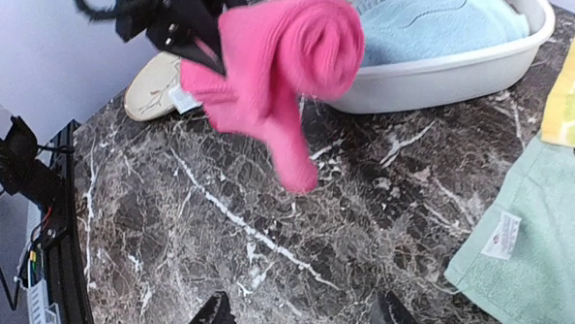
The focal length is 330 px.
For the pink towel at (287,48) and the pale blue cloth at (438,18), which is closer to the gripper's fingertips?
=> pink towel
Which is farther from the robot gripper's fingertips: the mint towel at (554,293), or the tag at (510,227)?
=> mint towel
